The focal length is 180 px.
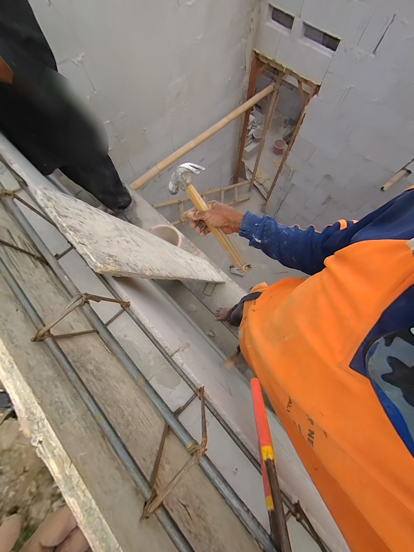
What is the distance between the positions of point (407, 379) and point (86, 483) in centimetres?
22.0

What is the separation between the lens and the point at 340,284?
0.20 metres

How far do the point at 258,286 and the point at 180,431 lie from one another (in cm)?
52.1

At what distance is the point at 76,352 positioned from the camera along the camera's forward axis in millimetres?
234

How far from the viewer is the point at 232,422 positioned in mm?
286

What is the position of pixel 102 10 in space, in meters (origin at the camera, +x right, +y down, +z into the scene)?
(-0.722, -1.835, 1.272)

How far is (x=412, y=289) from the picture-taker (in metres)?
0.14

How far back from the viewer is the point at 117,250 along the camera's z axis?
38.5cm

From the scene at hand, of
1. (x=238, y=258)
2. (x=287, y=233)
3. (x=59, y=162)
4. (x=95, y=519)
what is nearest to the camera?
(x=95, y=519)

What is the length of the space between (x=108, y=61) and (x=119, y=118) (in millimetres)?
470

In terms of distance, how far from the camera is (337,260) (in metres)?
0.22

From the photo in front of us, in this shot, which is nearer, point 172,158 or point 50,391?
point 50,391

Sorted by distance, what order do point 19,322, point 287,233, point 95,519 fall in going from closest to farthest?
point 95,519, point 19,322, point 287,233

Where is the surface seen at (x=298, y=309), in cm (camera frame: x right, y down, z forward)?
(12.5, 4.6, 25.0)

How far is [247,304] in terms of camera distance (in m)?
0.67

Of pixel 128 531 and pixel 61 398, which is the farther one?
pixel 61 398

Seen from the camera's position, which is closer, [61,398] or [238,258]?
[61,398]

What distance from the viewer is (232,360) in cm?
139.4

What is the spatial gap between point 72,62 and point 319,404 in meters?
2.31

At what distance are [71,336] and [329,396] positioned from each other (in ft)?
1.02

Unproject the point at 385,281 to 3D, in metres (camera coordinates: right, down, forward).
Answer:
(0.158, 0.005, 0.163)

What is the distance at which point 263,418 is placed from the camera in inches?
9.25

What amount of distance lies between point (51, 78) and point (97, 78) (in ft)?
4.82
